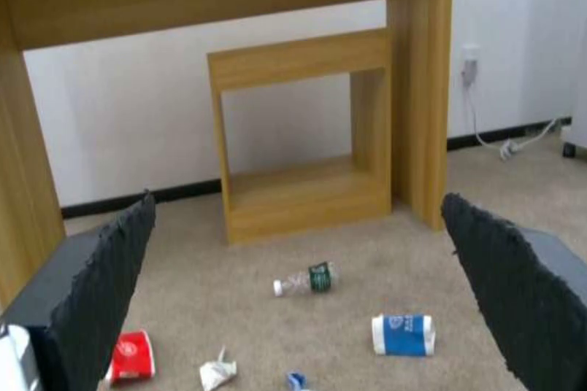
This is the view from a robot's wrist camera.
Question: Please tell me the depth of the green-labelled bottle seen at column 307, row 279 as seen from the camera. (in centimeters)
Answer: 91.1 cm.

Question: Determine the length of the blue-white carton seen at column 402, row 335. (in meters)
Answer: 0.124 m.

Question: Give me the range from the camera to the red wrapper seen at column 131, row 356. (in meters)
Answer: 0.752 m.

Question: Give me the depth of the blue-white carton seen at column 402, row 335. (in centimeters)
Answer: 70.3 cm.

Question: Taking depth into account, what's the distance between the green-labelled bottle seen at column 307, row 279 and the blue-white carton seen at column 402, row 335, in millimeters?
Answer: 275 mm.

